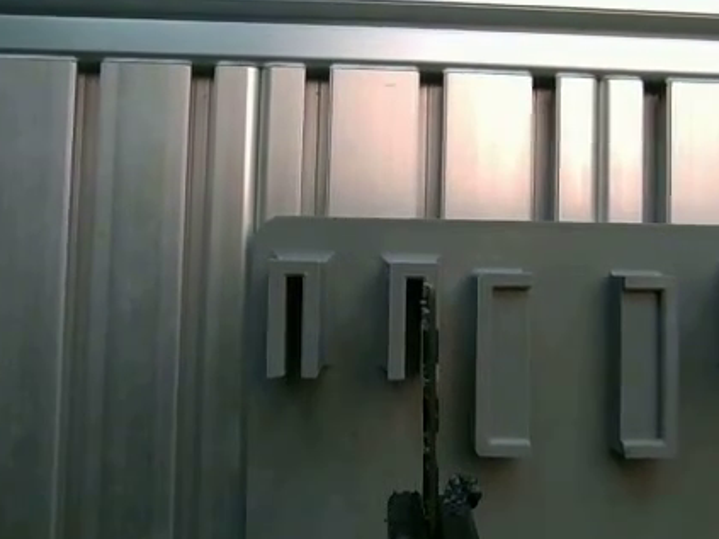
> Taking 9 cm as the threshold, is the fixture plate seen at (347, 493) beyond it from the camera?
yes
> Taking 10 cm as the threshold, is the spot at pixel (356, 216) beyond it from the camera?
yes
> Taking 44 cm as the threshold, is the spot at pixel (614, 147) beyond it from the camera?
no
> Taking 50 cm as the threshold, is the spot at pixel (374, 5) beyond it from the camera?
no
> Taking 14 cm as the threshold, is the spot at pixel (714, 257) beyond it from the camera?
yes
